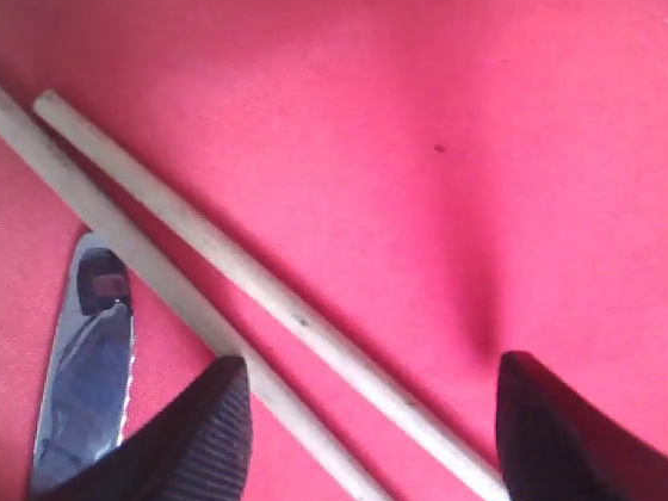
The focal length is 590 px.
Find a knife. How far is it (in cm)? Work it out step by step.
Pixel: (82, 414)
Edge pixels: (50, 362), (130, 375)
Size in pixels = √((130 − 50)² + (375 − 362)²) = 81 px
True size ≈ 1.6 cm
Distance from the camera = focal length × true size ÷ size in pixels = 590 × 1.6 ÷ 81 = 11.7 cm
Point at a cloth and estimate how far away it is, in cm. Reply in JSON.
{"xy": [482, 164], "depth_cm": 11.4}
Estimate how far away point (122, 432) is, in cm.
13.0
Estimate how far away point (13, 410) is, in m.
0.127
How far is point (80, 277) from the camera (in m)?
0.118
